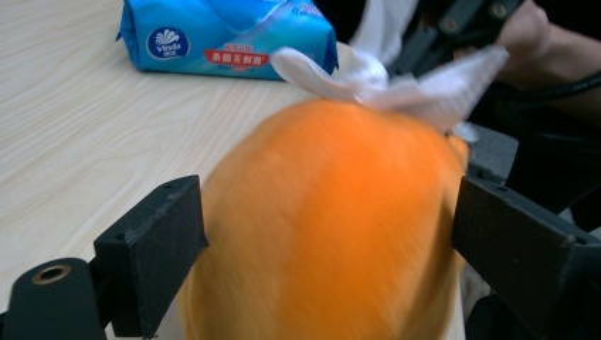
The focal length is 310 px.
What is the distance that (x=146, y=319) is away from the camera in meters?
0.065

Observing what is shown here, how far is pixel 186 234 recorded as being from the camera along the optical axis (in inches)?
3.31

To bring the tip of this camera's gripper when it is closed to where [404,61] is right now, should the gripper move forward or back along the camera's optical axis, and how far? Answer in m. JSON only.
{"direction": "forward", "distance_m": 0.020}

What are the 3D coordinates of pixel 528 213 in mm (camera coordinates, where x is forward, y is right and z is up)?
(70, 52, -10)

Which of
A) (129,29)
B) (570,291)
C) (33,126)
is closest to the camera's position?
(570,291)

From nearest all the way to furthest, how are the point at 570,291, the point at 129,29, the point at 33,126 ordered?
the point at 570,291 < the point at 33,126 < the point at 129,29

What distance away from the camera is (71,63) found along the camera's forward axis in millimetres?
278

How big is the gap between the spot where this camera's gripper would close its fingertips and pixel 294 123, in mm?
30

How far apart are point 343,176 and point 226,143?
162 mm

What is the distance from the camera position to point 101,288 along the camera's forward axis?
5.9 centimetres

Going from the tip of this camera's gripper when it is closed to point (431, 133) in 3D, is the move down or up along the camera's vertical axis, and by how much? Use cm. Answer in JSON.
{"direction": "up", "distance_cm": 2.2}

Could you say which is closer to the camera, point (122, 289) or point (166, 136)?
point (122, 289)

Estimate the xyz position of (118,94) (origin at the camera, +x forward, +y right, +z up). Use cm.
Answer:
(26.2, -15.6, 6.5)

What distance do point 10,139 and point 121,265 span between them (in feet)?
0.724

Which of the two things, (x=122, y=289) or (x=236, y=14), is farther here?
(x=236, y=14)

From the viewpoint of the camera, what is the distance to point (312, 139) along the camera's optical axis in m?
0.116

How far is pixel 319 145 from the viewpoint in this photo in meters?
0.114

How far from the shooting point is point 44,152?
0.673 ft

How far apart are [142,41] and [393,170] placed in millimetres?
265

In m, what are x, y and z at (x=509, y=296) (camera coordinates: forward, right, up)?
(0.075, 0.051, -0.031)

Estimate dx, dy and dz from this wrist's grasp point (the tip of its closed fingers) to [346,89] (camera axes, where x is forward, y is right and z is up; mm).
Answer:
(14, 10, 41)

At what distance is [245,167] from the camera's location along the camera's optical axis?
0.392ft

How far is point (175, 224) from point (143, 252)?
0.048 ft

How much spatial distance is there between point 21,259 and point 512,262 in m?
0.212

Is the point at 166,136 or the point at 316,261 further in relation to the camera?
the point at 166,136

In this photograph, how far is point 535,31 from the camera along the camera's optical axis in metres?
0.184

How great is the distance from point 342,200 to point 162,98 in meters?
0.233
